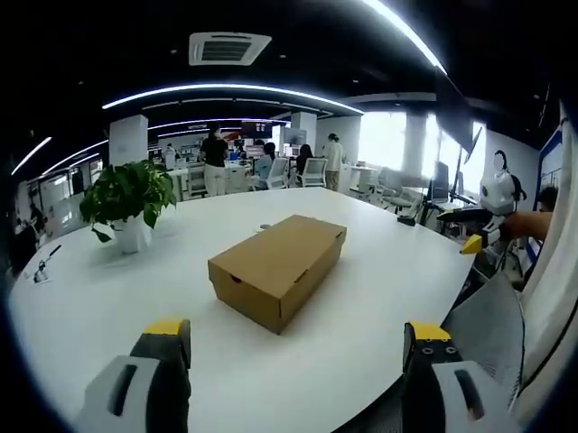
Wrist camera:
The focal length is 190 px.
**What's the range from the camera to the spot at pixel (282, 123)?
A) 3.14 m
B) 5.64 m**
B)

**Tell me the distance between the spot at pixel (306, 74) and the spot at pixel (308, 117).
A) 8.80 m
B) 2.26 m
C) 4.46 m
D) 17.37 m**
B)

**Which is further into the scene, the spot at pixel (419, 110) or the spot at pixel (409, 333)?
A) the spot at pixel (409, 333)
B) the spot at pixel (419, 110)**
B)

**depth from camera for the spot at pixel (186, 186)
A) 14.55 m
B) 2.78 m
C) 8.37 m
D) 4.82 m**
B)

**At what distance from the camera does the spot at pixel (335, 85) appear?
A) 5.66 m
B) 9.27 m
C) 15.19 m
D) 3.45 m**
D)

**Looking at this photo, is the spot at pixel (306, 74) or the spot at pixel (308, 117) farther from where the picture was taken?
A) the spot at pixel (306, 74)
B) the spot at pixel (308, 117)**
B)

